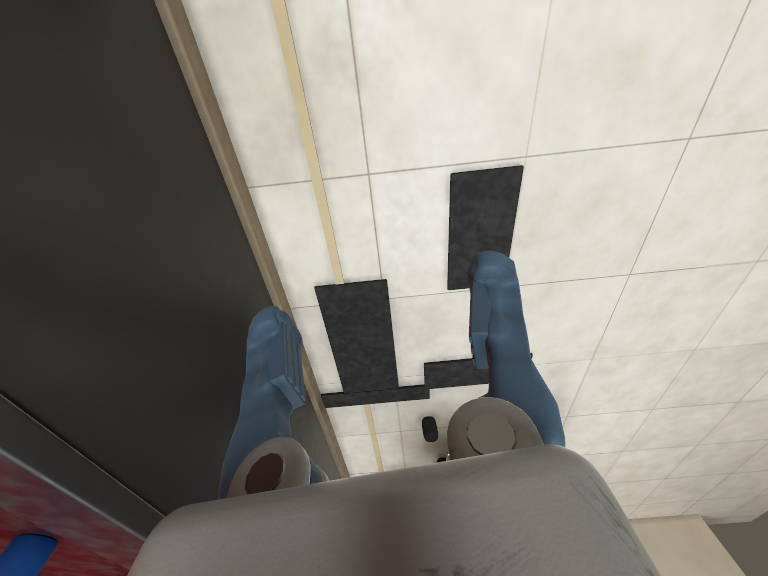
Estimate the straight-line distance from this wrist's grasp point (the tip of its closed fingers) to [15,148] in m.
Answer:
0.676

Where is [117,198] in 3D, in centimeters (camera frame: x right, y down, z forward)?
(-54.9, -18.4, 60.7)

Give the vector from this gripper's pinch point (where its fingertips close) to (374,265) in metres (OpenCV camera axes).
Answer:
(-0.042, -0.109, 1.236)

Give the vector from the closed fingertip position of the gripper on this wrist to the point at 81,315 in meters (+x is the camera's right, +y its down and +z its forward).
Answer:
(-0.526, 0.043, 0.392)

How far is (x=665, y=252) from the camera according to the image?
1.372m

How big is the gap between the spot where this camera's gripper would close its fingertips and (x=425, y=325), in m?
1.484

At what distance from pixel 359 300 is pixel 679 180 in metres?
1.422

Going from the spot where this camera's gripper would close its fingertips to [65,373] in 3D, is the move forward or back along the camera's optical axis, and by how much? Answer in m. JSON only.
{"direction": "forward", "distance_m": 0.358}

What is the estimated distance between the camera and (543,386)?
0.067 metres

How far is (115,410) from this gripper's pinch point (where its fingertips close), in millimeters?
706

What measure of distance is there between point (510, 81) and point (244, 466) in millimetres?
1251

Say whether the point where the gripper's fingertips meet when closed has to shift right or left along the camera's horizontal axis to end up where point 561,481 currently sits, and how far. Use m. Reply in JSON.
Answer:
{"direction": "right", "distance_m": 0.025}

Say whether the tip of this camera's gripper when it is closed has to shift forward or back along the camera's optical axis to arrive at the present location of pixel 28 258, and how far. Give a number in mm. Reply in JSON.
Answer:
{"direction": "forward", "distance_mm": 325}

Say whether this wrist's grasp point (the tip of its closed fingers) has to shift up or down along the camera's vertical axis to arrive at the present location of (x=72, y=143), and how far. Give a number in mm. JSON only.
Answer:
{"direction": "up", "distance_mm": 264}

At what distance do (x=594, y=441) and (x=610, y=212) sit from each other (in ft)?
6.547

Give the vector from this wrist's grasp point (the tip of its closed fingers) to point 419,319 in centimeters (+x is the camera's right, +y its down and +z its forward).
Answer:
(18.9, 16.1, 142.9)

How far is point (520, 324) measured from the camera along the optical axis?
0.082 m

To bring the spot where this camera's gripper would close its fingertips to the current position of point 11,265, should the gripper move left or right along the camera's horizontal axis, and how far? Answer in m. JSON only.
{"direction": "left", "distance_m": 0.537}

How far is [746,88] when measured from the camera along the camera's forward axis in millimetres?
1014

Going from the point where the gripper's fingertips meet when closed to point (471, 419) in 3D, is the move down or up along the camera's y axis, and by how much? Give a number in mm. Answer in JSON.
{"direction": "down", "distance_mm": 23}
